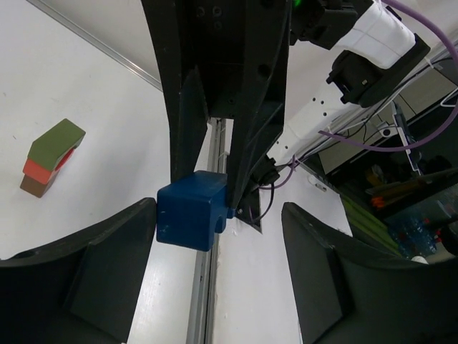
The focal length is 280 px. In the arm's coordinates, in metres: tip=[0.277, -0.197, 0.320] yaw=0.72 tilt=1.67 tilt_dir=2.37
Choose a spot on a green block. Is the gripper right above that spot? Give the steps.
Green block: at (48, 150)
Spot straight below the gripper: (217, 206)
Gap right in the picture ≈ -0.109 m
Gap up in the picture ≈ 0.147 m
Picture right, in the arm's axes = (cos(yaw), sin(yaw)) = (cos(0.72), sin(0.72)) = (0.752, 0.659)
Picture up, in the arm's axes = (-sin(yaw), cos(yaw)) = (-0.659, 0.752)
Move = gap right × picture right + gap up × picture up = -0.109 × (0.752, 0.659) + 0.147 × (-0.659, 0.752) = (-0.179, 0.039) m
New position = tip + move = (0.277, -0.197) + (-0.179, 0.039) = (0.098, -0.158) m
Distance to move = √((-0.179)² + 0.039²) = 0.183 m
Lined up (within 0.02 m)? 0.183 ≥ 0.02, so no
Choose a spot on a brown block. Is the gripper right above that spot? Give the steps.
Brown block: at (29, 184)
Spot straight below the gripper: (217, 206)
Gap right in the picture ≈ -0.117 m
Gap up in the picture ≈ 0.162 m
Picture right, in the arm's axes = (cos(yaw), sin(yaw)) = (cos(0.72), sin(0.72)) = (0.752, 0.659)
Picture up, in the arm's axes = (-sin(yaw), cos(yaw)) = (-0.659, 0.752)
Move = gap right × picture right + gap up × picture up = -0.117 × (0.752, 0.659) + 0.162 × (-0.659, 0.752) = (-0.195, 0.045) m
New position = tip + move = (0.277, -0.197) + (-0.195, 0.045) = (0.082, -0.152) m
Distance to move = √((-0.195)² + 0.045²) = 0.200 m
Lined up (within 0.02 m)? 0.200 ≥ 0.02, so no
